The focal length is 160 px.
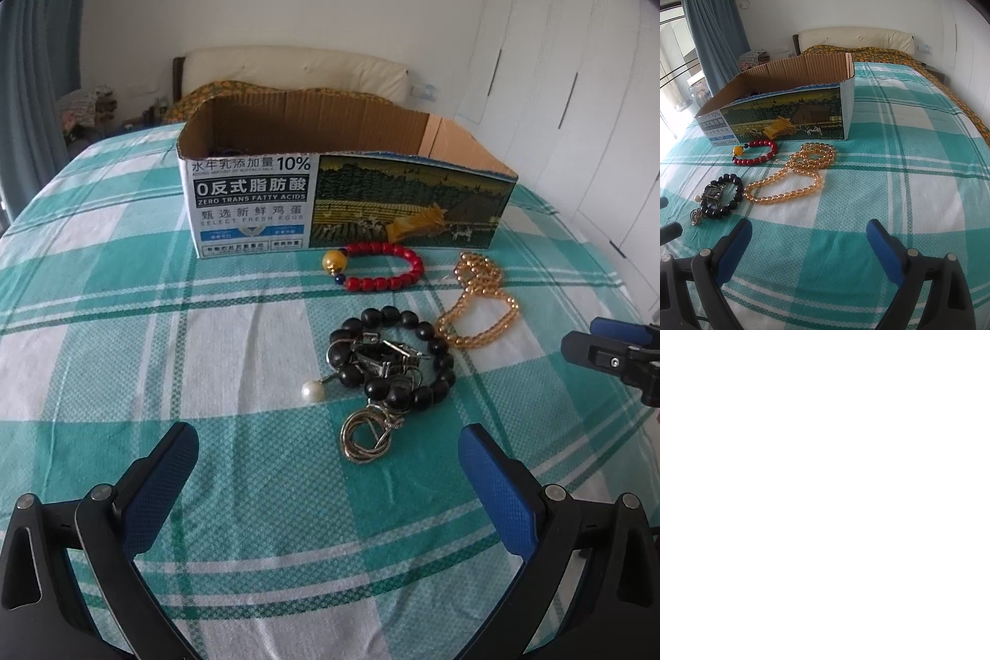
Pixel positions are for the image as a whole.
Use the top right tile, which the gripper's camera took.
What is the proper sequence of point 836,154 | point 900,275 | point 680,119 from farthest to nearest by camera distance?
point 680,119 > point 836,154 > point 900,275

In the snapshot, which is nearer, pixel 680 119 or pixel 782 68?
pixel 782 68

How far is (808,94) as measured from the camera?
0.563 feet

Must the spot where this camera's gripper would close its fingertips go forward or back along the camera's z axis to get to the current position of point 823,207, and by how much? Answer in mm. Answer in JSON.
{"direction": "forward", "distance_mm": 32}

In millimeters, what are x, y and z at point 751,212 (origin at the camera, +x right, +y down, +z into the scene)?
(-85, 54, 161)

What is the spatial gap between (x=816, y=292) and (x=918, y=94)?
0.43 metres

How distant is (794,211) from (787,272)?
0.216ft

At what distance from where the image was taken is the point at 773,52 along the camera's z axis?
6.455ft

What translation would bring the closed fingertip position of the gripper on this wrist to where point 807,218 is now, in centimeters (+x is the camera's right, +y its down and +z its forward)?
(-0.4, 0.9, 2.6)

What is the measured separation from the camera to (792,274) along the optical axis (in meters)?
0.11

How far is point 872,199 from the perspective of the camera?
15.7 cm

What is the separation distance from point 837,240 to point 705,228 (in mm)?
170

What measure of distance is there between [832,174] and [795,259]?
103 millimetres

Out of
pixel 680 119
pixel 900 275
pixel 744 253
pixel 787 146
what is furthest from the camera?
pixel 680 119

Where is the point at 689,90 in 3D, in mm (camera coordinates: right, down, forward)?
(-2329, -1407, 1746)

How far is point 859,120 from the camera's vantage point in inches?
9.95

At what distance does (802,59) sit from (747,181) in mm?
293

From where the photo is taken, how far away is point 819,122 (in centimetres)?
20.4

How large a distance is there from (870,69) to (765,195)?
0.54m

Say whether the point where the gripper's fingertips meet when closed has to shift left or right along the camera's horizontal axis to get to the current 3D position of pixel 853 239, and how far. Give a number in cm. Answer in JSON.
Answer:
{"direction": "right", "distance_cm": 4.1}

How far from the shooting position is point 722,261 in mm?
54

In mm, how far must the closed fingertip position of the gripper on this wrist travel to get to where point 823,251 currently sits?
36

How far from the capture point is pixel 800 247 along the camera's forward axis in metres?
0.13

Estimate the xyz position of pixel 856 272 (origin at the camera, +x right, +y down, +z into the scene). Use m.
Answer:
(0.030, 0.092, 0.110)

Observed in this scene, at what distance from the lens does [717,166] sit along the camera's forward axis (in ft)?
0.74

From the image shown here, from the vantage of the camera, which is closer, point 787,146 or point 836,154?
point 836,154

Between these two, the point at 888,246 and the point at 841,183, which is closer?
the point at 888,246
